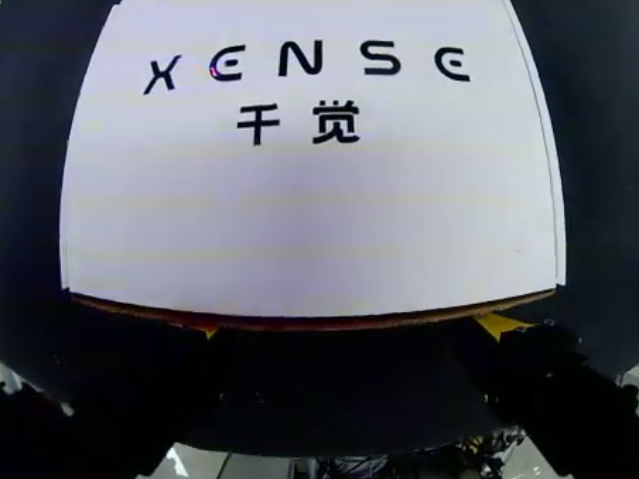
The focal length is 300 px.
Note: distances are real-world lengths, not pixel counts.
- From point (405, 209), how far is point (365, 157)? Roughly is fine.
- Approximately 0.02 meters.
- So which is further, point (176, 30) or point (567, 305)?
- Point (567, 305).
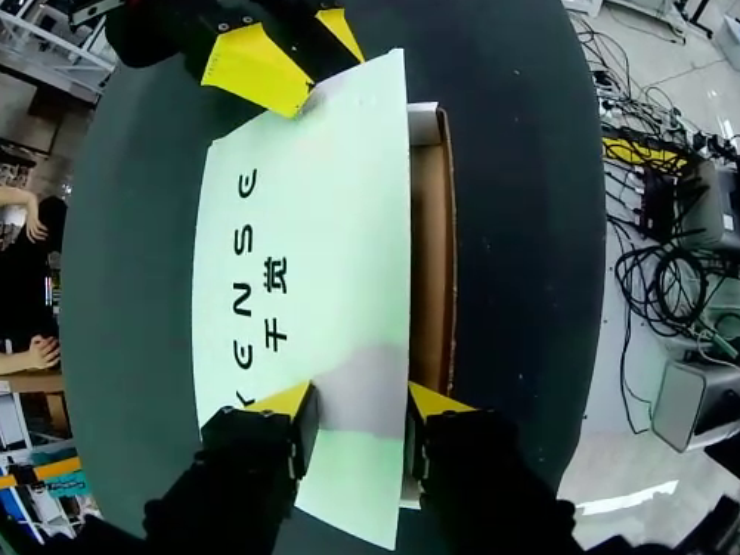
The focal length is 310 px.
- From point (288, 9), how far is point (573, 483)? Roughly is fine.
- Approximately 1.27 meters.
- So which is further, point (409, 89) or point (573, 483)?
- Point (573, 483).
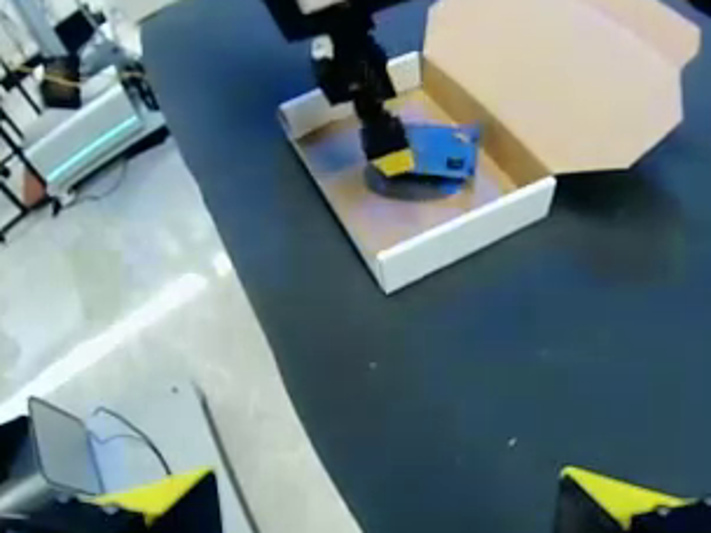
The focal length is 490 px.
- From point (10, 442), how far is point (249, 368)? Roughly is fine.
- Approximately 0.62 meters.
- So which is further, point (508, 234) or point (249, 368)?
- Point (249, 368).
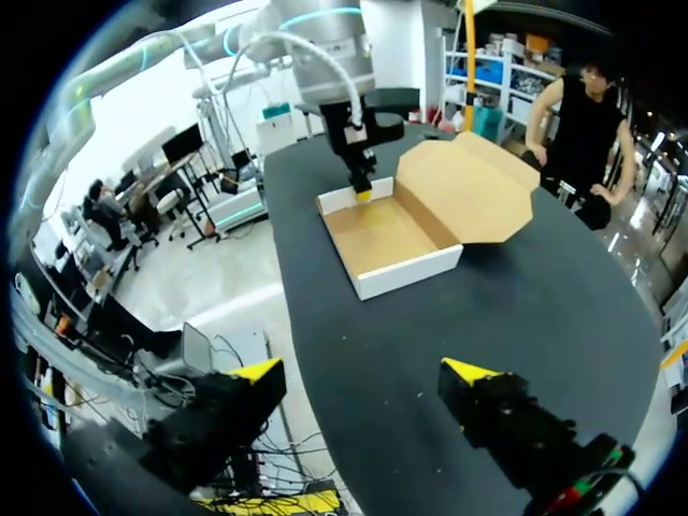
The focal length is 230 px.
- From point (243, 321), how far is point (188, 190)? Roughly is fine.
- Approximately 1.81 meters.
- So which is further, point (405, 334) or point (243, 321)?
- Point (243, 321).
